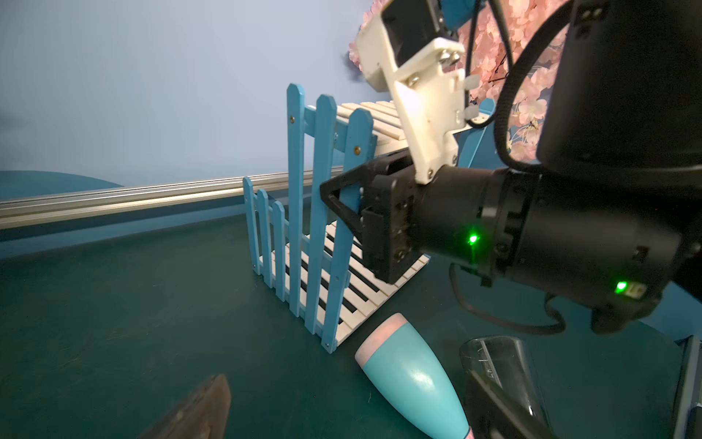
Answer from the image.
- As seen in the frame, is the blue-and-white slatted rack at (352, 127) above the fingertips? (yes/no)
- Yes.
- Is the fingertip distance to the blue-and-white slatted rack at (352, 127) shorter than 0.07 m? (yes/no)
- No.
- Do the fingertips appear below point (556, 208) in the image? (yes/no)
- Yes.
